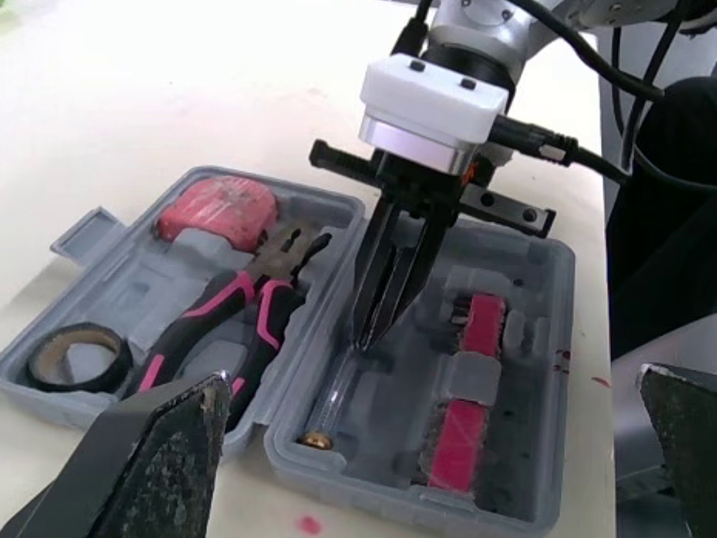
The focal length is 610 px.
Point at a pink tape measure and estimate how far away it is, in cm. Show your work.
Pixel: (218, 210)
Endpoints: (169, 203), (276, 219)
Size in the image = √((276 − 169)² + (219 − 203)²) = 108 px
Actual size ≈ 6.1 cm
Depth = focal length × actual size / size in the image = 610 × 6.1 / 108 = 34.5 cm
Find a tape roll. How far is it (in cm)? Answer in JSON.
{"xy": [79, 361], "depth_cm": 26.1}
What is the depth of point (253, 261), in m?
0.318
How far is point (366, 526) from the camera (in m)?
0.230
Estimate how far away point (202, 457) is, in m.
0.091
